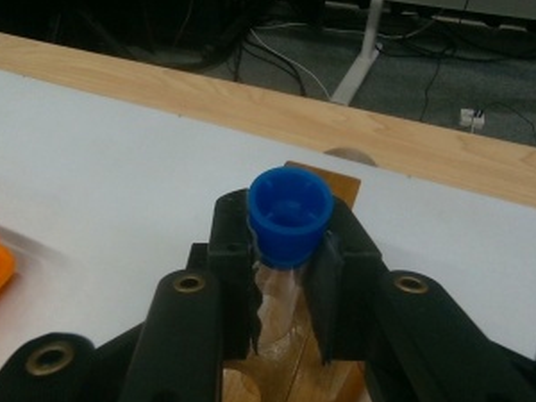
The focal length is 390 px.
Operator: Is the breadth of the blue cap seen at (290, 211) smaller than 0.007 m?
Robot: no
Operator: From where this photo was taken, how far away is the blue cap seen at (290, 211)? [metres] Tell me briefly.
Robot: The distance between the lens and the blue cap seen at (290, 211) is 0.09 m.
